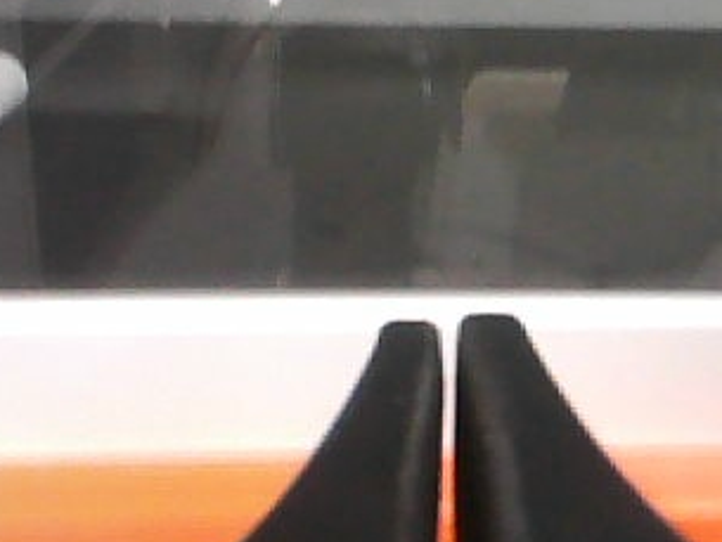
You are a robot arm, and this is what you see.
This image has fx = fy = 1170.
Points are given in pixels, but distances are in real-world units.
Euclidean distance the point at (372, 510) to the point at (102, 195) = 58 cm
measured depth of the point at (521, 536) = 8 cm
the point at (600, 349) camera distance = 26 cm
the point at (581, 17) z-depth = 95 cm
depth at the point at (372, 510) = 8 cm
